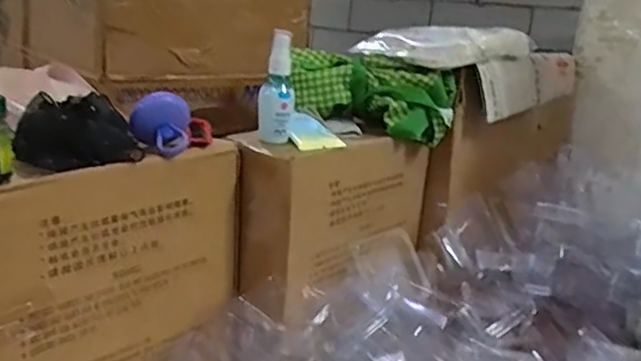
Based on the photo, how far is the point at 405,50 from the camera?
0.820 m

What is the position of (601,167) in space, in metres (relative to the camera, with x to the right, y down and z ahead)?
(0.453, -0.021, 1.046)

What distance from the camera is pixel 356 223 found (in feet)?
2.599

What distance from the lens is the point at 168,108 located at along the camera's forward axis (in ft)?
2.125

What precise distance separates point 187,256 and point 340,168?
0.199 metres

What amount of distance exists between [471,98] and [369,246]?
246 millimetres

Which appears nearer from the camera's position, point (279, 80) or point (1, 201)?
point (1, 201)

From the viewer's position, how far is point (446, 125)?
82.0cm

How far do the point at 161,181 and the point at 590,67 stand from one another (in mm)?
777

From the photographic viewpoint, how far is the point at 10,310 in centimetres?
53.6

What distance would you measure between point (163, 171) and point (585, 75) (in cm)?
76.4

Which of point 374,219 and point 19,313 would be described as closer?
point 19,313

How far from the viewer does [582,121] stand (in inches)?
42.44

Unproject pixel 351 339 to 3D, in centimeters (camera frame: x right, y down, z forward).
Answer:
(3.3, 17.1, 69.7)

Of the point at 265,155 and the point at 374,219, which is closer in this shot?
the point at 265,155

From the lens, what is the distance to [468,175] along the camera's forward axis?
90.1cm

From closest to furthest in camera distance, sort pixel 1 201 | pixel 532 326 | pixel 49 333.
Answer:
pixel 1 201, pixel 49 333, pixel 532 326

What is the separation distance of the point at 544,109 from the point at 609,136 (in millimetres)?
118

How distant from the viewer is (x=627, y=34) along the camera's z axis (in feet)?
3.401

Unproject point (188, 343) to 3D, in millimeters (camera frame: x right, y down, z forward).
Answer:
(-141, 172, 689)

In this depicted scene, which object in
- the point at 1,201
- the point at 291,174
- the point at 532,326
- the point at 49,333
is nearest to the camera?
the point at 1,201

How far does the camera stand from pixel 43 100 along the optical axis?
58.9 cm

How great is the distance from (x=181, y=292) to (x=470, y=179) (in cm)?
43.9
